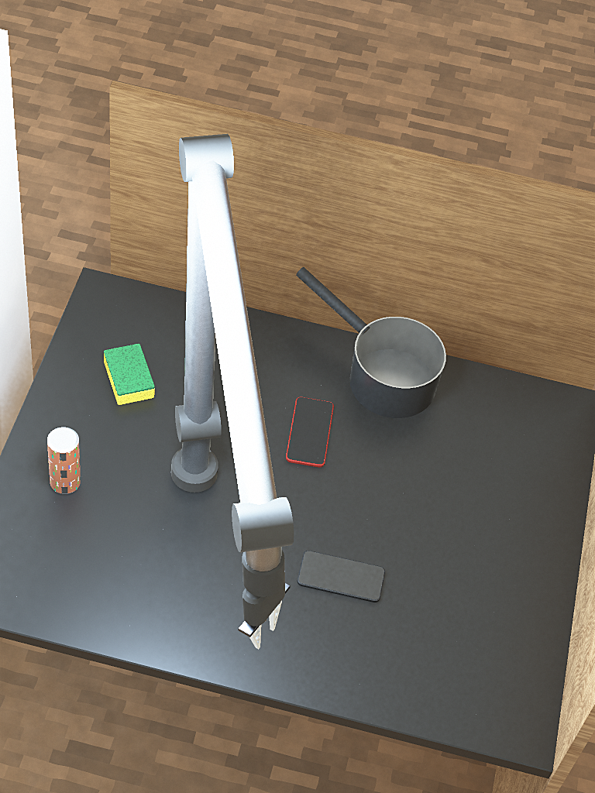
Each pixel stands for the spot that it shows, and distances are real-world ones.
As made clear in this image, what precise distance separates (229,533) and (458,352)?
824 mm

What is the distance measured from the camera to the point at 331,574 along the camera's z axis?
2.530 m

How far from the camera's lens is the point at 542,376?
10.381 feet

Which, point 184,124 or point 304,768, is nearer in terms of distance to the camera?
point 184,124

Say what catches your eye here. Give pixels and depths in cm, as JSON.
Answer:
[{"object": "sponge", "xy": [128, 374], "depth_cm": 271.5}, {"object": "can", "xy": [63, 460], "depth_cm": 249.9}]

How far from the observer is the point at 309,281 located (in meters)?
2.784

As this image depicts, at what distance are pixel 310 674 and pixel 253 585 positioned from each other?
0.510 meters

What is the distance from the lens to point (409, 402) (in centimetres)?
271.9

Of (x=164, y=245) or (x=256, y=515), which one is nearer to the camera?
(x=256, y=515)

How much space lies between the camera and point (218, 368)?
9.144 ft

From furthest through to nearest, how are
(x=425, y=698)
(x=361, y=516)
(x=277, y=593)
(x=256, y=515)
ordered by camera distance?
(x=361, y=516) > (x=425, y=698) > (x=277, y=593) > (x=256, y=515)

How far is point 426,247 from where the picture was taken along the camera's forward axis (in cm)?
294.4

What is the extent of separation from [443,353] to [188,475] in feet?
1.746

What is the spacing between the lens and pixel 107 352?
2.740 metres

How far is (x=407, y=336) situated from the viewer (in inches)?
110.86

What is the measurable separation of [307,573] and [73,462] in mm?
441

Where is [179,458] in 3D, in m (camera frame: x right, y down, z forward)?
(-0.208, 0.109, 2.613)

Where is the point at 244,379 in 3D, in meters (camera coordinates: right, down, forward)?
(-0.070, -0.022, 1.956)
